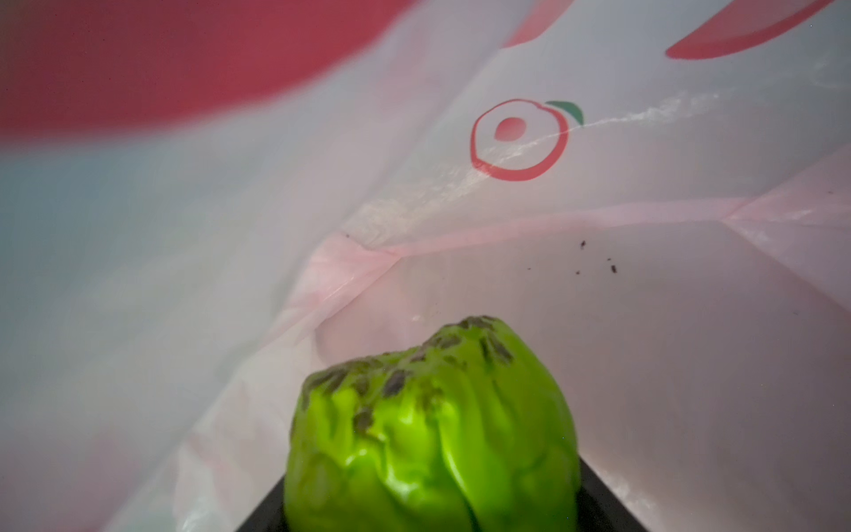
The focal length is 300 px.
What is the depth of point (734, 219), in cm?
14.9
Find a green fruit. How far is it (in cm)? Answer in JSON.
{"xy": [432, 436], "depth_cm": 5.7}
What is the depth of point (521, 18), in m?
0.235
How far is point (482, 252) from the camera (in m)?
0.193
